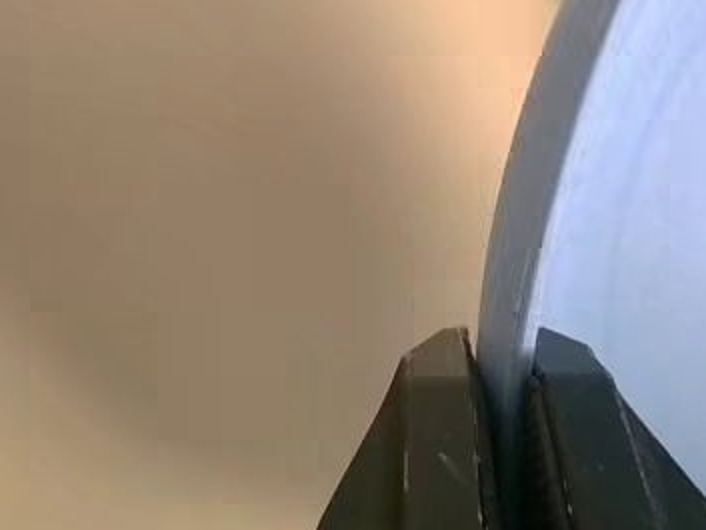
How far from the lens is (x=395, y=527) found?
6.6 centimetres

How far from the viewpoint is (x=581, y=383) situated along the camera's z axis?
3.08 inches

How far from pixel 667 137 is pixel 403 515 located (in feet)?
0.248

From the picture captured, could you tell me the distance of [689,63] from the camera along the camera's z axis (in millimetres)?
113

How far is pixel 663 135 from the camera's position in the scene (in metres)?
0.114

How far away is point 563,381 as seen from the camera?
0.257ft

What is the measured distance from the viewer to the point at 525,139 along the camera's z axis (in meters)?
0.081

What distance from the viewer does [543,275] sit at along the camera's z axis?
3.05 inches

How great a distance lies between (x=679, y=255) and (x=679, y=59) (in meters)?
0.031

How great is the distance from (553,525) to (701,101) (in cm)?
7.7

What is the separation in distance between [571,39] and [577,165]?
13 millimetres

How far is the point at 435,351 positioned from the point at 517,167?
0.069 feet

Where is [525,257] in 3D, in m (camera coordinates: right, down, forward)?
(0.017, -0.001, 0.078)

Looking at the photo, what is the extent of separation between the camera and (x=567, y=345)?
8.5 cm

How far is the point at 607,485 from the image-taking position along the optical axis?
67 mm

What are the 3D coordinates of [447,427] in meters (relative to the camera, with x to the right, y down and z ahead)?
(0.009, 0.015, 0.073)

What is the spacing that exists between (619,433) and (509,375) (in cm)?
1.3

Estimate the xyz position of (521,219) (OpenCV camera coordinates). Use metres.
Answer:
(0.017, -0.005, 0.080)
